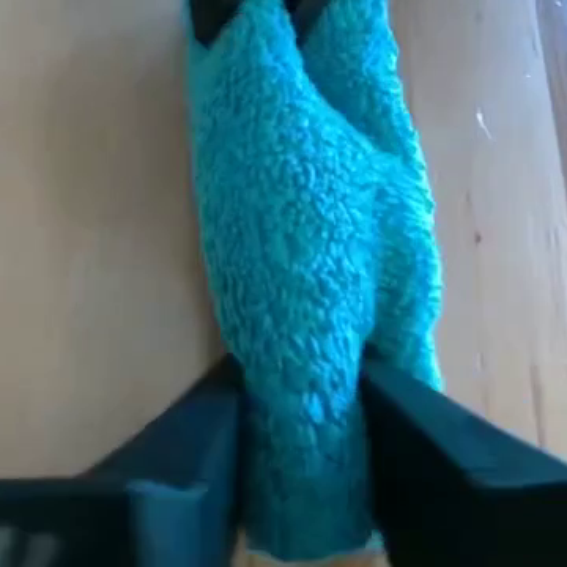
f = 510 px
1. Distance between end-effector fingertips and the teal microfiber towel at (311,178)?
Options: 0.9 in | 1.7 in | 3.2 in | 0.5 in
1.7 in
